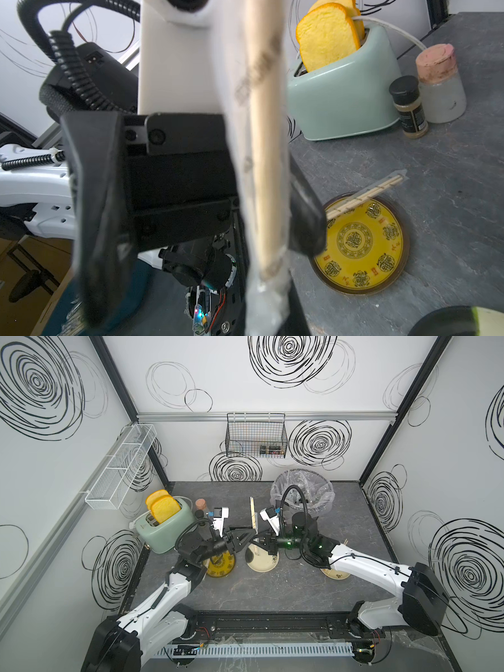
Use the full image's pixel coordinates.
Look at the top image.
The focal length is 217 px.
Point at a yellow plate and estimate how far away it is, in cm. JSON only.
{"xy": [385, 246], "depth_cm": 31.0}
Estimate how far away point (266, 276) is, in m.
0.05
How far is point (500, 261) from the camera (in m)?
0.24
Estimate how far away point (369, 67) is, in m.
0.36
